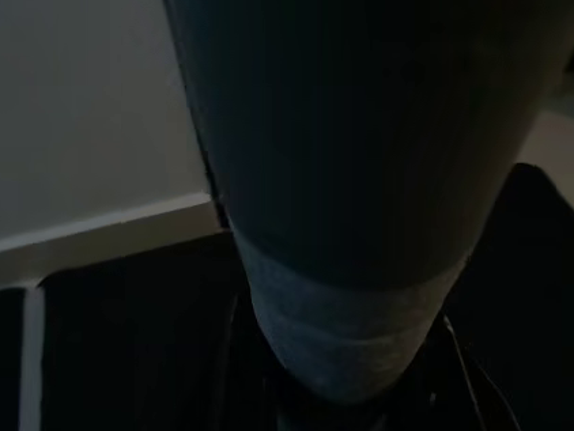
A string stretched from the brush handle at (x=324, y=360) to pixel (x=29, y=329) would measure 903 mm.
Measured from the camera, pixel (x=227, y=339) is 74 mm away.
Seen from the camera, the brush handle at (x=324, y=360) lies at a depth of 68 mm.
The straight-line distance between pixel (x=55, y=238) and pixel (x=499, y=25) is 891 mm.
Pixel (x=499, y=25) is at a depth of 47 mm.
